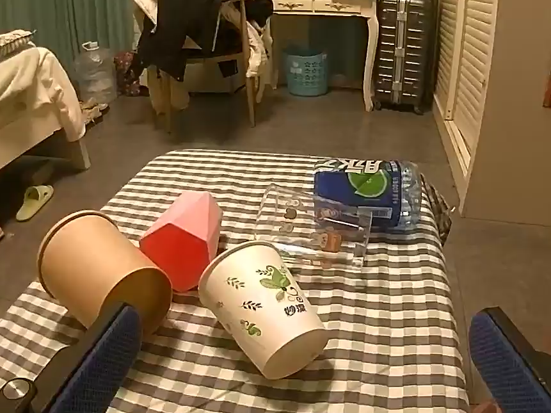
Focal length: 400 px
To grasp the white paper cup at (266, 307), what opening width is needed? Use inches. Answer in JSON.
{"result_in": 2.3}
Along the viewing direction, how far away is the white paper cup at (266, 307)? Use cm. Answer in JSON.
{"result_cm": 24.2}
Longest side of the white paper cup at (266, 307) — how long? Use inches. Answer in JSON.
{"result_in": 3.8}
